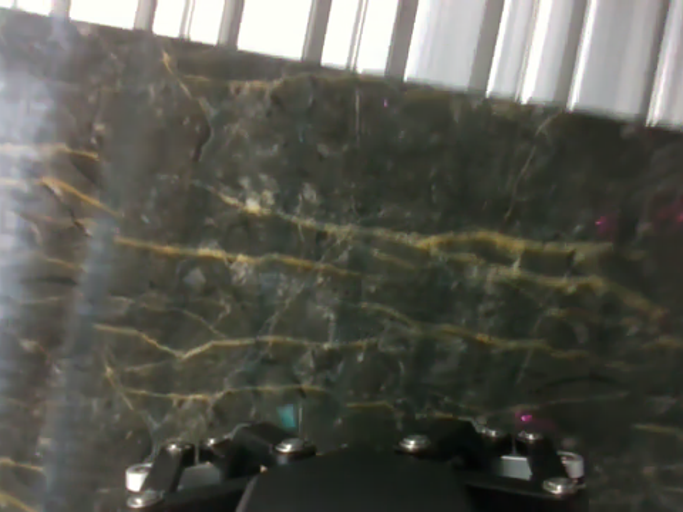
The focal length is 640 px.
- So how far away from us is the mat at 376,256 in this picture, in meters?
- about 0.297 m
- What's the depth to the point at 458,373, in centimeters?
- about 29.6 cm
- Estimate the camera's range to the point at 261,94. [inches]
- about 11.7 in
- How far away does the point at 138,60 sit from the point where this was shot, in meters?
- about 0.299 m
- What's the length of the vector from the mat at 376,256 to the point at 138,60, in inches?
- about 5.6 in
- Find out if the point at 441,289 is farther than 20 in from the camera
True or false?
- false
